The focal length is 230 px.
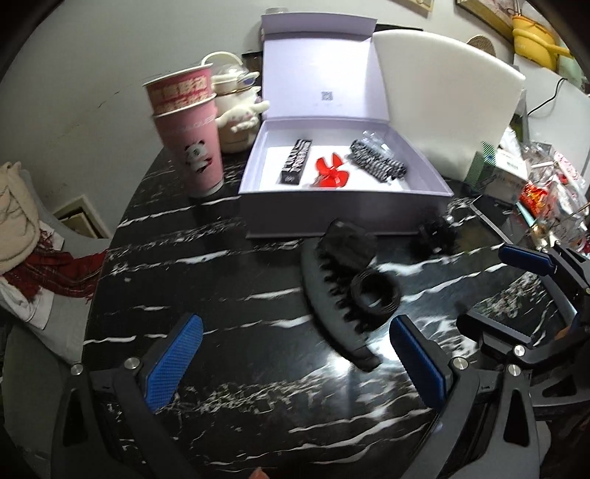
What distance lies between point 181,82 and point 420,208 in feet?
0.94

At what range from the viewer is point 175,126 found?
204 mm

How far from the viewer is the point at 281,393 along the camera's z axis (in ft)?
0.47

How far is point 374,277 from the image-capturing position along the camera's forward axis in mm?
180

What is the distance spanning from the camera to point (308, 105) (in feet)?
1.09

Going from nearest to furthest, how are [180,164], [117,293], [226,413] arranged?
[226,413] < [117,293] < [180,164]

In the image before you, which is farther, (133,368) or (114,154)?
(114,154)

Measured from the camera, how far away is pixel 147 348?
0.16 metres

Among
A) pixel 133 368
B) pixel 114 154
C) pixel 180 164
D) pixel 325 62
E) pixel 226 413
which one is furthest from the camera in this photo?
pixel 114 154

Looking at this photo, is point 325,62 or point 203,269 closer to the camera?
point 203,269

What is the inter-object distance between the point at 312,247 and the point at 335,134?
0.848 ft

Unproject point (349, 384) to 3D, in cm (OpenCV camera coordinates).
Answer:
(4.1, 10.1, 14.4)

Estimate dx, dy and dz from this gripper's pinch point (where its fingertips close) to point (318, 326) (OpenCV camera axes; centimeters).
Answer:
(2.0, 2.8, 4.6)

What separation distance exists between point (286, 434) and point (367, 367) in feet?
0.26

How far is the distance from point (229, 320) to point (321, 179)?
202 mm

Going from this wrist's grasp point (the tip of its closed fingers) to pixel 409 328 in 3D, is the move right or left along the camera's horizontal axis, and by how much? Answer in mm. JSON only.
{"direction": "right", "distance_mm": 54}

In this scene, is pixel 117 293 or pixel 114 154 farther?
pixel 114 154

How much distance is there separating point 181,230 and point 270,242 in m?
0.12

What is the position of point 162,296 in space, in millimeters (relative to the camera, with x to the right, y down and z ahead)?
(-132, 48, 196)

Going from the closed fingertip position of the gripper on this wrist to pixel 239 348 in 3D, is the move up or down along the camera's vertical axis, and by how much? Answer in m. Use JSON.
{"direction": "down", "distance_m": 0.045}

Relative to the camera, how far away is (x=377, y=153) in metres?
0.31

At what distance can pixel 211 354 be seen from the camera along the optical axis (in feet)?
0.53

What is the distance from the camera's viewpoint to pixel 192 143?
22.9 centimetres

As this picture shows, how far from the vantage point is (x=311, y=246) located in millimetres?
209

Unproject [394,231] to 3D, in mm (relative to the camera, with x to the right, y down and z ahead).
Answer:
(112, -20, 235)

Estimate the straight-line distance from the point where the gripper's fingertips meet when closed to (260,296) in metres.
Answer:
0.07

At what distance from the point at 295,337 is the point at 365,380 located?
0.07 metres
